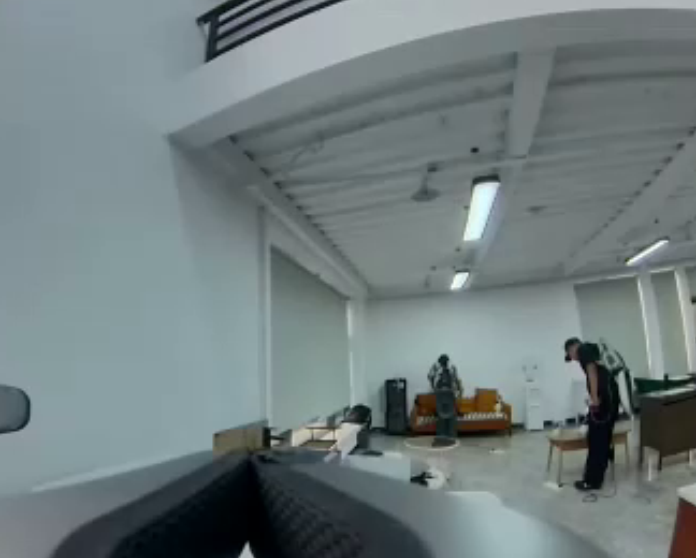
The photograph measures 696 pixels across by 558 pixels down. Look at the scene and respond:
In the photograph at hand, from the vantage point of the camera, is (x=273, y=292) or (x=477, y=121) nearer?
(x=477, y=121)

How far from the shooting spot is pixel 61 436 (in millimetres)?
767

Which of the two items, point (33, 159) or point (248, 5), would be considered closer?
point (33, 159)

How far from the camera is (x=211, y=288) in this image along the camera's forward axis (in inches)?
72.17

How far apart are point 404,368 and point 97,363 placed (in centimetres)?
620.1

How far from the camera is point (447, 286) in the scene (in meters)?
6.559

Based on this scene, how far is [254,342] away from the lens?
2271mm

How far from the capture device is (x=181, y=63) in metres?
1.760

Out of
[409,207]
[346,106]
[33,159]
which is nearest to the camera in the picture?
[33,159]

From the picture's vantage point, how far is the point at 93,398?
0.935m

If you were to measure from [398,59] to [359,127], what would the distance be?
32.34 inches

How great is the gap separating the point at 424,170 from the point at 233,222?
1643 mm

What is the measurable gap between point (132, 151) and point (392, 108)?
159.5cm

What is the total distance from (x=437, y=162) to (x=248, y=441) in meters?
2.540

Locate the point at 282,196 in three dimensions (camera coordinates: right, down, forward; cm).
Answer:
(-57.2, -75.9, 286.8)

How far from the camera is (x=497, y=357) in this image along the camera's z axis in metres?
6.317

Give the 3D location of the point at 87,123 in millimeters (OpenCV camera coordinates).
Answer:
(-1088, -714, 1031)

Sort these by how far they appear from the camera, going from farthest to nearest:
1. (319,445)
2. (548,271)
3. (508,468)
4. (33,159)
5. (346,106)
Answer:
(548,271) → (508,468) → (319,445) → (346,106) → (33,159)

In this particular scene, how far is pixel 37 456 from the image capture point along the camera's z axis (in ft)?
2.167

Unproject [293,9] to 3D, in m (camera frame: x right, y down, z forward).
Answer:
(-0.259, -1.851, 1.857)

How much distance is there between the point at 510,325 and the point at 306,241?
4838 mm

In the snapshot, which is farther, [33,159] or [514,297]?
[514,297]

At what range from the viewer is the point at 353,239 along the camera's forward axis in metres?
4.139
